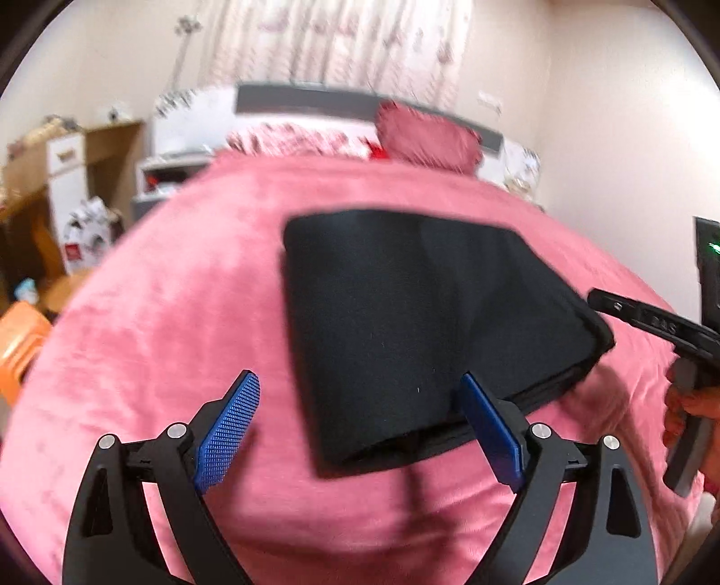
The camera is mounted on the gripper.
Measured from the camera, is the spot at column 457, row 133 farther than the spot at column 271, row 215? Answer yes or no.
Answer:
Yes.
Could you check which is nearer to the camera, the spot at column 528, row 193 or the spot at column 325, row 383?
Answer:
The spot at column 325, row 383.
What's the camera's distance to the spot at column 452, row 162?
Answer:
1.460 meters.
